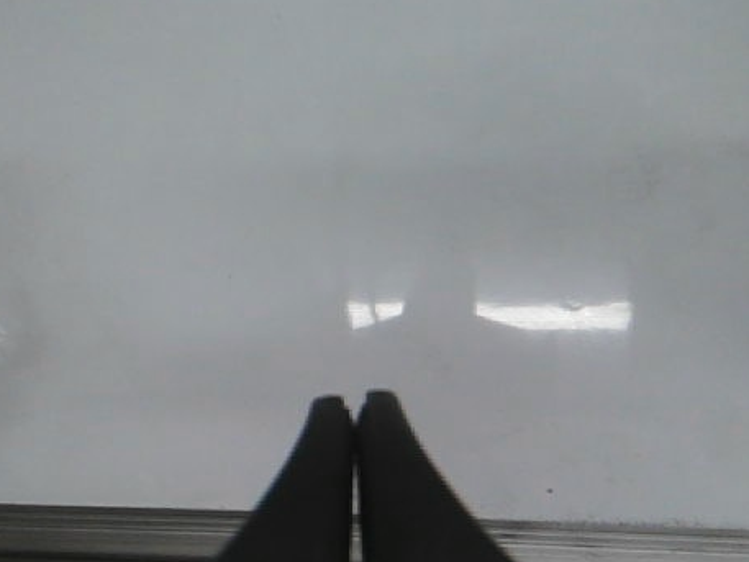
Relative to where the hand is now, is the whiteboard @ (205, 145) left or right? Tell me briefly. Should be left.
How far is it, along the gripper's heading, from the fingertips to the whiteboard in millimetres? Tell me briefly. Still 211 mm.
